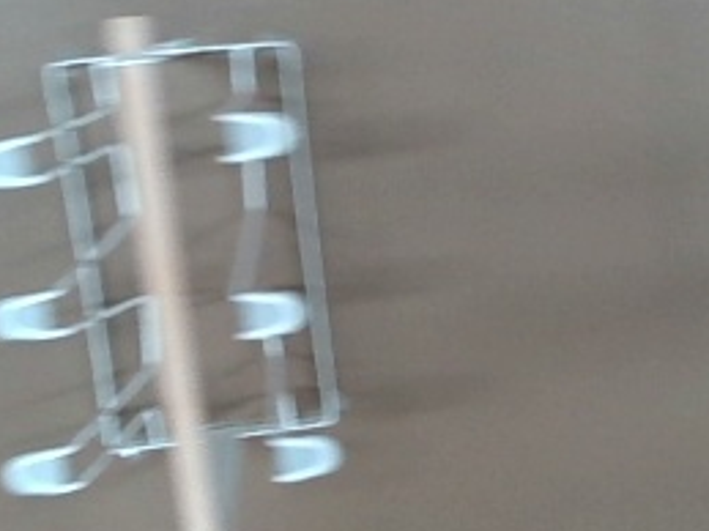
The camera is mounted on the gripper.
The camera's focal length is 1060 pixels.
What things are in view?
Wire rack, wooden stick, brown surface
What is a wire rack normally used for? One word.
Holding
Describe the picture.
A blurry view of a metal wire rack with white-tipped prongs and a light wooden stick across it, against a plain brown surface.
What depth would a depth sensor at the camera report for the surface at (622, 521) (inches)? Just the number.
26.8
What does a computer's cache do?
It keeps frequently used data close at hand so it can be accessed faster.
